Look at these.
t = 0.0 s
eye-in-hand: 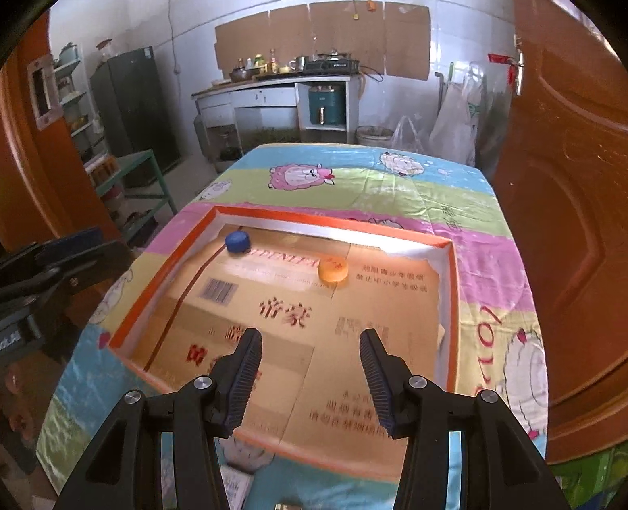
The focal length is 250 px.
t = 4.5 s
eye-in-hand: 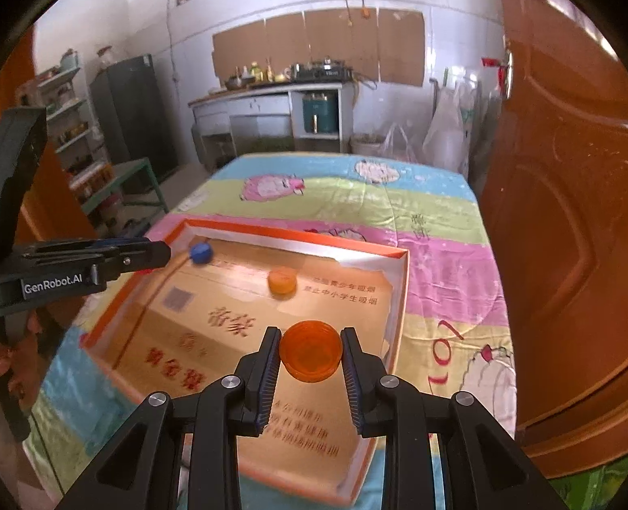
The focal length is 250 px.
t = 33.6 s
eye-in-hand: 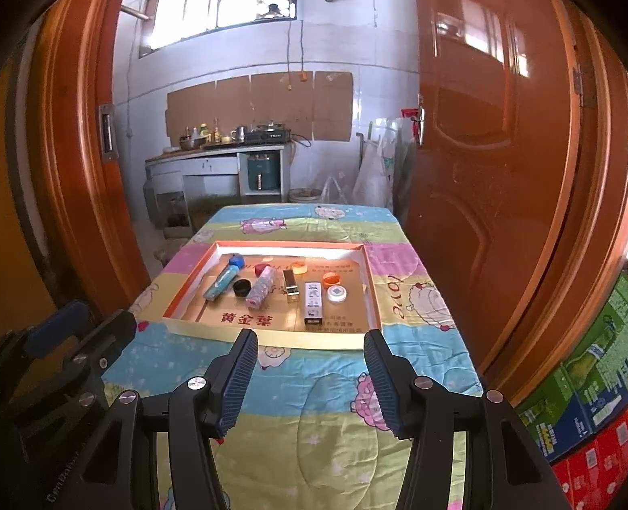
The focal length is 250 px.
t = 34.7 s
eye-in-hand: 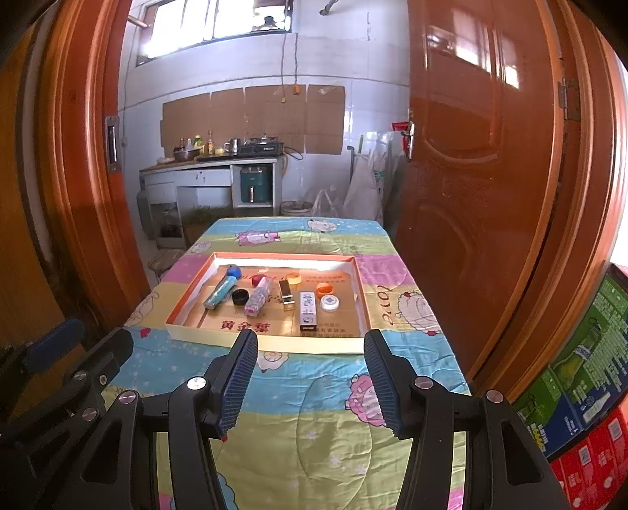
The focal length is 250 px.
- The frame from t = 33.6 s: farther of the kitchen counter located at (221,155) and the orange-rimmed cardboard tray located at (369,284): the kitchen counter
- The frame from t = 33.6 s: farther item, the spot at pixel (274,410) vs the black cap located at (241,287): the black cap located at (241,287)
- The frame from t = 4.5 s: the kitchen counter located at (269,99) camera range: 138.3 centimetres
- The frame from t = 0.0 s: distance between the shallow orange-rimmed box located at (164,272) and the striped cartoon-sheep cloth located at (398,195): 33.8 centimetres
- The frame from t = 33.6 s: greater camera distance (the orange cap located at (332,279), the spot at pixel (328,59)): the spot at pixel (328,59)
